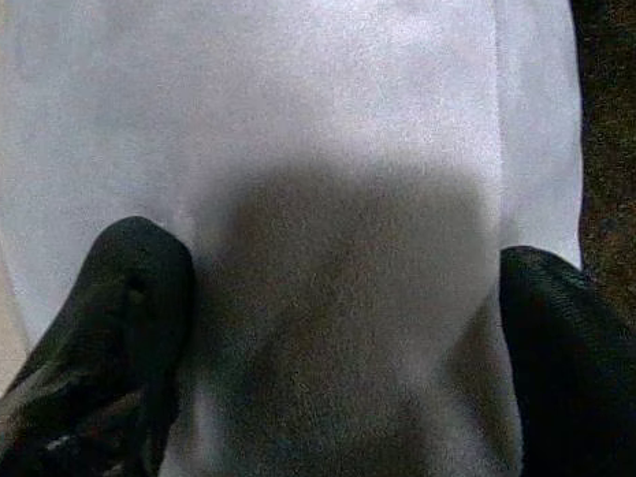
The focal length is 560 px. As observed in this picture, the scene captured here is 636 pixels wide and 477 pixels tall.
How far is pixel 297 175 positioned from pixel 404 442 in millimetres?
42

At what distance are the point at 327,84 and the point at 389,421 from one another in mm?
52

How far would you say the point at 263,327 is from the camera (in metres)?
0.087

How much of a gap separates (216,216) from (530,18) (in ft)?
0.235

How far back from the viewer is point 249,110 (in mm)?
91

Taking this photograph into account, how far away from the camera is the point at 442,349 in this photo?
0.083m

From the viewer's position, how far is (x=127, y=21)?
0.340 ft

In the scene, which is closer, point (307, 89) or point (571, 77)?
point (307, 89)

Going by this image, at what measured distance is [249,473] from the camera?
8.6 cm

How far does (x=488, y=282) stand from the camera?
85 millimetres

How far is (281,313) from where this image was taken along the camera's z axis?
0.282ft

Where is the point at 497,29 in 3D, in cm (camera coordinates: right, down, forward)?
(3.2, -3.7, 9.9)

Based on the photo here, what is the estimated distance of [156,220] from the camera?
10.1 centimetres

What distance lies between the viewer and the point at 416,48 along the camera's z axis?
3.57 inches

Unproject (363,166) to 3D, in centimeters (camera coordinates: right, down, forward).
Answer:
(0.7, -1.1, 8.5)

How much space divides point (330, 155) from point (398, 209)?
0.044ft

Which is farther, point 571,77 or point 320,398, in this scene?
point 571,77

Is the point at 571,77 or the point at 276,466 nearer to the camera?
the point at 276,466

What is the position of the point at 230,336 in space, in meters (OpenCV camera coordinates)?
(-0.014, 0.016, 0.089)

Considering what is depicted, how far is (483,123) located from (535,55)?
2.7 cm
